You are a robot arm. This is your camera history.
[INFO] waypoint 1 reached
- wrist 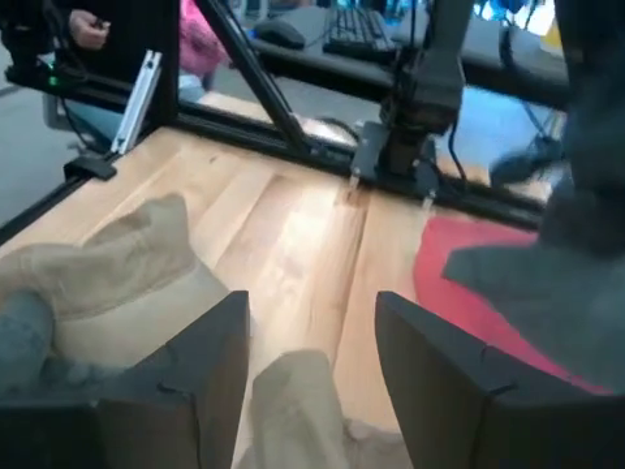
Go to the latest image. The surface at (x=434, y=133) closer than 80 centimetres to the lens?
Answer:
yes
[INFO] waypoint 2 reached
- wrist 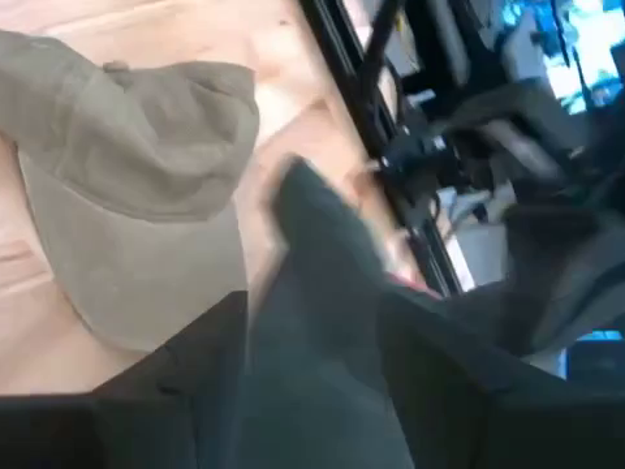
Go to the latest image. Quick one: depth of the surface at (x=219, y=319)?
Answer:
About 8.4 centimetres.
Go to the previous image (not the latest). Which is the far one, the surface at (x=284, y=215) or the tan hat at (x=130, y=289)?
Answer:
The surface at (x=284, y=215) is deeper.
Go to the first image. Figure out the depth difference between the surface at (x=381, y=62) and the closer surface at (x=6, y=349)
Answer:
Something like 66.1 centimetres.
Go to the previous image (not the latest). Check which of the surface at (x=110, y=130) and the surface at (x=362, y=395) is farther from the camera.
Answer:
The surface at (x=110, y=130) is the more distant one.
